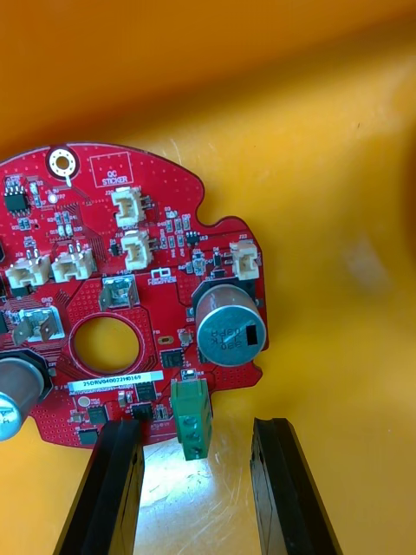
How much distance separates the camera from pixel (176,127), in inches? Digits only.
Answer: 3.7
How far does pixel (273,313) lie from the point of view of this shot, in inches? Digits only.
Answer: 4.1
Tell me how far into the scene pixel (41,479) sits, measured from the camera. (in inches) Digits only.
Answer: 4.4
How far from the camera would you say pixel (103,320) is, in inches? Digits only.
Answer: 3.9
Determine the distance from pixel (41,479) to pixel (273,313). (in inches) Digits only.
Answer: 3.7
